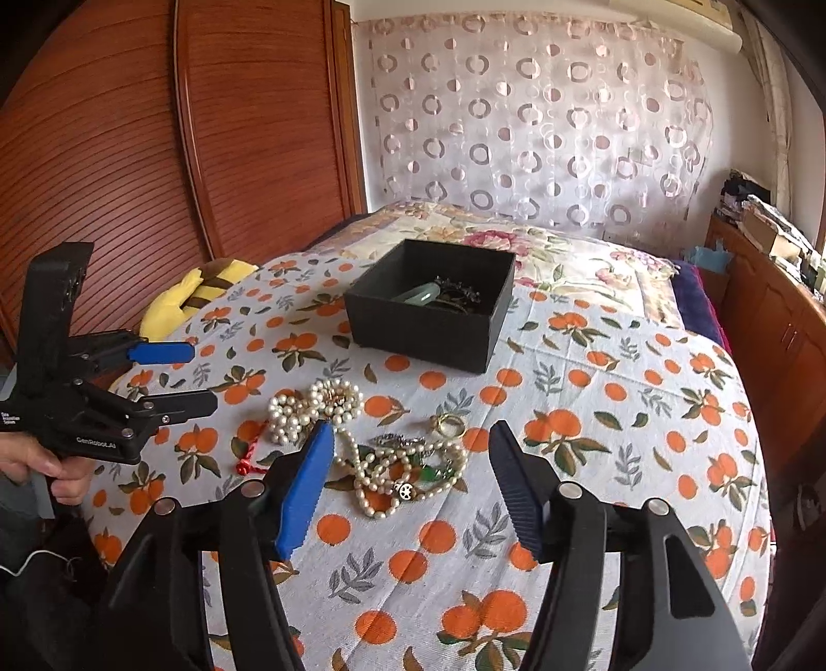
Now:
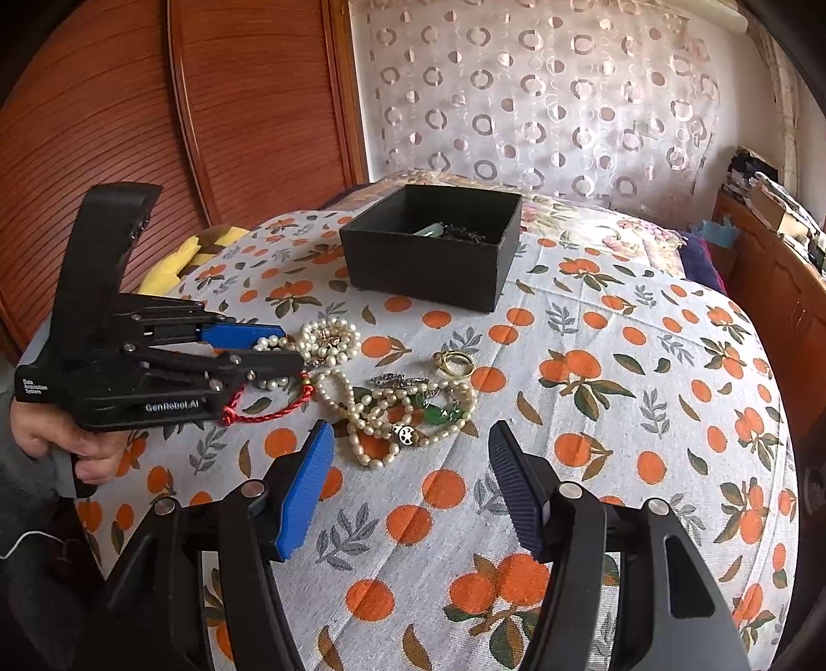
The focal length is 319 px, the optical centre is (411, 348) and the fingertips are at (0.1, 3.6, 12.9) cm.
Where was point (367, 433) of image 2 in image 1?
[371, 489]
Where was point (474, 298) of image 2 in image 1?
[467, 360]
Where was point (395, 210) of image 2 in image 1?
[394, 264]
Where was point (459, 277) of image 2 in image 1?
[453, 342]
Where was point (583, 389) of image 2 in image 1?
[563, 447]
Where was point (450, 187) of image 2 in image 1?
[446, 233]
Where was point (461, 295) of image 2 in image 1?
[455, 357]
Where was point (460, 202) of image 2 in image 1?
[456, 256]
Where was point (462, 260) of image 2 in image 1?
[455, 328]
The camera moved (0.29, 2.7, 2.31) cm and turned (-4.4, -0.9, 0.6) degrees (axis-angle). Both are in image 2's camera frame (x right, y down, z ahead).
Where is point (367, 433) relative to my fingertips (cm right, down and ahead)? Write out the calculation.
Match in image 1: (371, 489)
Lens distortion: too large to triangulate
Depth ≈ 16.2 cm
Right of the camera = (x − centre x) × depth / focal length = (367 − 411) × 16.2 / 319 = -2.2 cm
Down from the camera = (y − centre y) × depth / focal length = (433 − 348) × 16.2 / 319 = 4.3 cm
From the fingertips = (right, down, depth) − fingertips = (-2.2, 4.3, 16.2) − (0.1, 3.6, 12.9) = (-2.3, 0.7, 3.3) cm
Between the fingers? no
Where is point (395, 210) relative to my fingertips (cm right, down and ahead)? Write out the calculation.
Match in image 1: (394, 264)
Lens distortion: too large to triangulate
Depth ≈ 30.1 cm
Right of the camera ≈ -1.6 cm
Down from the camera ≈ -14.0 cm
From the fingertips = (right, down, depth) − fingertips = (-1.6, -14.0, 30.1) − (0.1, 3.6, 12.9) = (-1.7, -17.6, 17.2) cm
Between the fingers? no
